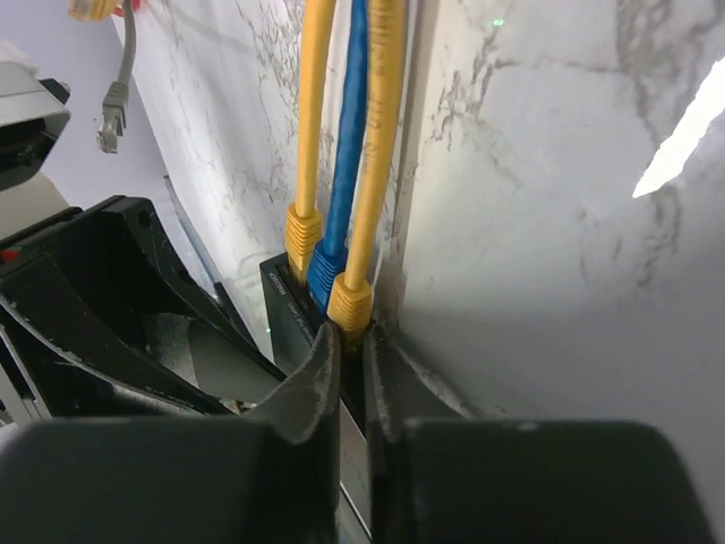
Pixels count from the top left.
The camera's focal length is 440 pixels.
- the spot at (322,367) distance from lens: 0.104 m
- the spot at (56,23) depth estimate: 0.469 m
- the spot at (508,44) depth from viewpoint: 0.067 m
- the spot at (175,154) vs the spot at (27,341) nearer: the spot at (27,341)
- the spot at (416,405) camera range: 0.082 m
